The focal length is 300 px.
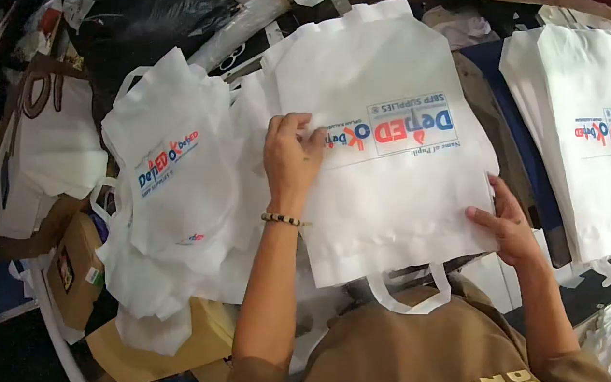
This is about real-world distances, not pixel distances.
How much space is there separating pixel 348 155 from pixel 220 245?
0.969 ft

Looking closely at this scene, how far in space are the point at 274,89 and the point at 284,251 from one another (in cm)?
29.1

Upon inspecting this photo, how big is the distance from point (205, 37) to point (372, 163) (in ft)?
1.680

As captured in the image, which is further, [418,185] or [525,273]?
[418,185]

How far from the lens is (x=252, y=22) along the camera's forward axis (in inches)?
24.65

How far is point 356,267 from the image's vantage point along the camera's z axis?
1.453 ft

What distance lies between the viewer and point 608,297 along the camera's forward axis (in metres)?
0.644

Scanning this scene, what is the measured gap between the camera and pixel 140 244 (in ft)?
1.952

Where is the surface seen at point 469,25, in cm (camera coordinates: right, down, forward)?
(31.8, -37.3, 49.7)

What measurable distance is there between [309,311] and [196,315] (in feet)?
0.804

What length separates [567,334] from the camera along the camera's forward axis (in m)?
0.258

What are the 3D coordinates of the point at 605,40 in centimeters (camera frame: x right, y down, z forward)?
(53.0, -33.3, 29.1)

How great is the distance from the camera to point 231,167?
586 millimetres

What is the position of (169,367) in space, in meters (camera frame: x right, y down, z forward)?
(-0.363, 0.400, 0.580)

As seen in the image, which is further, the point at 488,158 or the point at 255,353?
the point at 488,158

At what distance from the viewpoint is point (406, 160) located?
0.431 m

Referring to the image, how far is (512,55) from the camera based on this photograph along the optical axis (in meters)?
0.358

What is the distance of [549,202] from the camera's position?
371 mm

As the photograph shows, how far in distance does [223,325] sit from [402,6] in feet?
2.354

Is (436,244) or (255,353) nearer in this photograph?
(255,353)

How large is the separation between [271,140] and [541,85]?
0.429m
